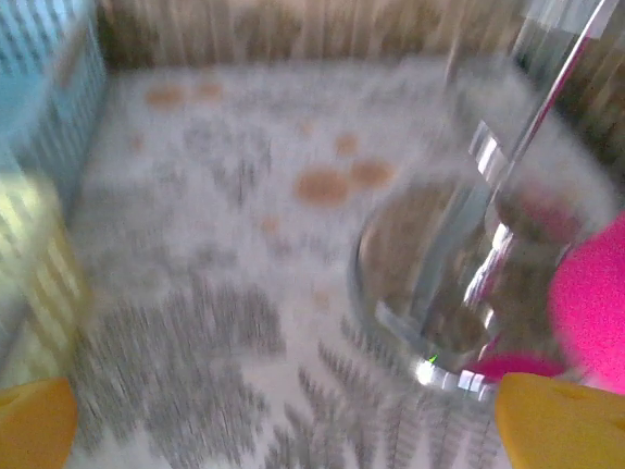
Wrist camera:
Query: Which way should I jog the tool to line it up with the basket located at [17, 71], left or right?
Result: left
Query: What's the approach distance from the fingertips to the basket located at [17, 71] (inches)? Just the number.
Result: 13.6
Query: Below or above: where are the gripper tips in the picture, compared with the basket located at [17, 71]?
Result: below
